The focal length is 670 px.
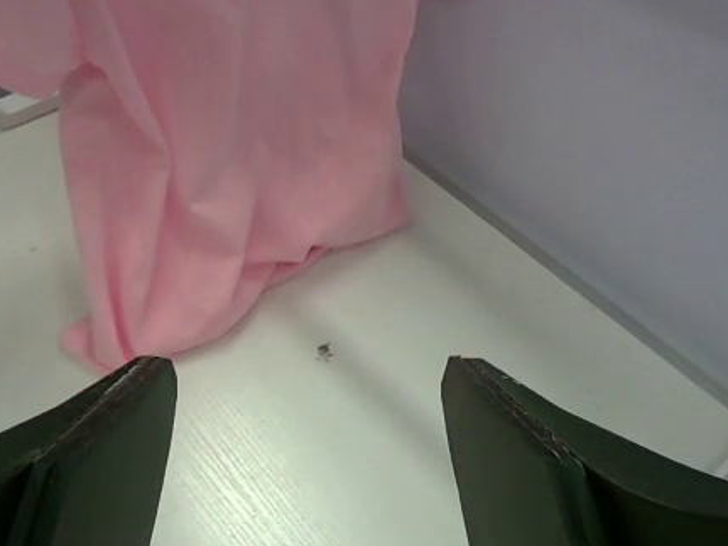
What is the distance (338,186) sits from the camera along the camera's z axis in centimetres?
69.7

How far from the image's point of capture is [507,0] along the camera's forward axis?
65.7 centimetres

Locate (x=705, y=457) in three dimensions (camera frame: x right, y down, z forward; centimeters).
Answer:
(29.4, 15.9, 59.6)

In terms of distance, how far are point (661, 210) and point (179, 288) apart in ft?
1.470

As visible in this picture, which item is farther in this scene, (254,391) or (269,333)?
(269,333)

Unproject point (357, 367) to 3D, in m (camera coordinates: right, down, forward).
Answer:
(-0.007, 0.084, 0.593)

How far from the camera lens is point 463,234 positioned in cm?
73.2

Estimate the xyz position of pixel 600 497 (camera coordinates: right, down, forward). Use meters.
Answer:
(0.025, 0.024, 0.073)

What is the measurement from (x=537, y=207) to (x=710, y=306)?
0.636 ft

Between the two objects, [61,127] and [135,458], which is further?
[61,127]

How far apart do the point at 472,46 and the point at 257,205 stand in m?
0.283

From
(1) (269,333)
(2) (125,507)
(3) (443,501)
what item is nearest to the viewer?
(2) (125,507)

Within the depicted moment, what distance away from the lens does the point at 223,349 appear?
0.582 m

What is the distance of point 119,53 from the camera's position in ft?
1.635

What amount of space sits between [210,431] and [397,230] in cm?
30.2

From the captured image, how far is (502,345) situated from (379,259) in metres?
0.149

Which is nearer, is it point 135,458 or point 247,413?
point 135,458

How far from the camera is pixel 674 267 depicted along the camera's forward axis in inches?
25.77

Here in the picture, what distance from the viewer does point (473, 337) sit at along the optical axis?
64.0cm

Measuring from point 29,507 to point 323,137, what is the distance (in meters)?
0.638

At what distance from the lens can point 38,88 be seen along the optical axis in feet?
1.551

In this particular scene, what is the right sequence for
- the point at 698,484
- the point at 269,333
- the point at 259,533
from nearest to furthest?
the point at 698,484, the point at 259,533, the point at 269,333

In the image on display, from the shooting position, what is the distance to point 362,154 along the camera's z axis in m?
0.708
